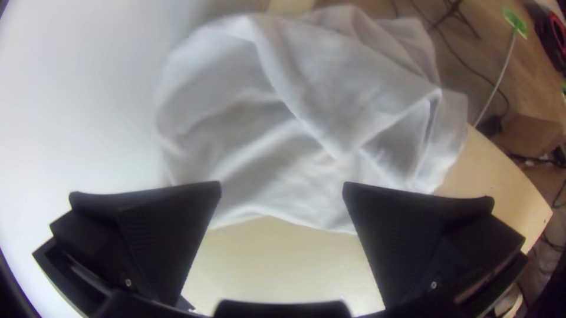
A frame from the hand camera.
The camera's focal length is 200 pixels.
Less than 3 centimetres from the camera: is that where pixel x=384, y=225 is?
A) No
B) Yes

A)

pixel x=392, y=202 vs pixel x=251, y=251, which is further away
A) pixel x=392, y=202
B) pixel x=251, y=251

B)

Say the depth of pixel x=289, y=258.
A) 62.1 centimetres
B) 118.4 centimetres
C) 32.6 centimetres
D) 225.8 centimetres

C)

